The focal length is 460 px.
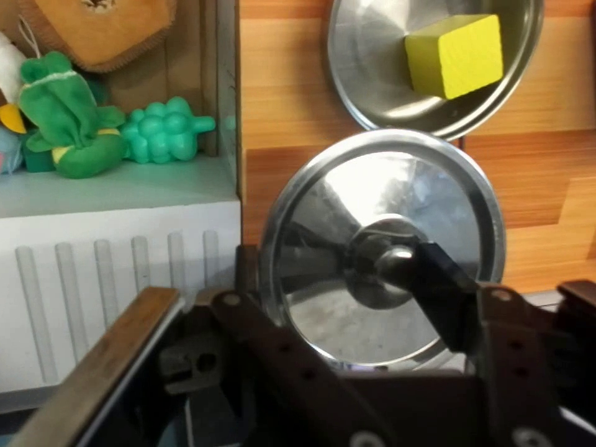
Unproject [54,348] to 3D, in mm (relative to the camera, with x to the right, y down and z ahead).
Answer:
(-133, 68, 240)

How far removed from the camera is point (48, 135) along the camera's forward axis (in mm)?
238

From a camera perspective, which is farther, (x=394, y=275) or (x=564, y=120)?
(x=564, y=120)

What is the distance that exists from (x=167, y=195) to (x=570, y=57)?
0.759ft

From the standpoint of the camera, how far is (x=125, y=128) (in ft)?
0.908

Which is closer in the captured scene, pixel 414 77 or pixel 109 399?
pixel 109 399

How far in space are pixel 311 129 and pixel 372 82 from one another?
3.7 centimetres

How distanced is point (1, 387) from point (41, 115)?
149 mm

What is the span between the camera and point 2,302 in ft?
0.726

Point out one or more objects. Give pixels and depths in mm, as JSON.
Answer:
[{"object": "shiny grey lid", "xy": [329, 213], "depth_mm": 181}, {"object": "yellow cube", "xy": [454, 55], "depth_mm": 201}]

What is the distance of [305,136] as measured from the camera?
235 millimetres

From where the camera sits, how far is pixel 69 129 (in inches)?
9.42

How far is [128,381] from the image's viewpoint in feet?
0.286

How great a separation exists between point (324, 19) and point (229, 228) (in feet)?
0.368

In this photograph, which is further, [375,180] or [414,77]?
[414,77]

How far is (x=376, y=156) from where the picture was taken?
0.593ft

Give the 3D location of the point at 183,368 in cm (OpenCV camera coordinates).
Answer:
(-2.9, 3.6, 11.2)

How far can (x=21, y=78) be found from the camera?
235 mm
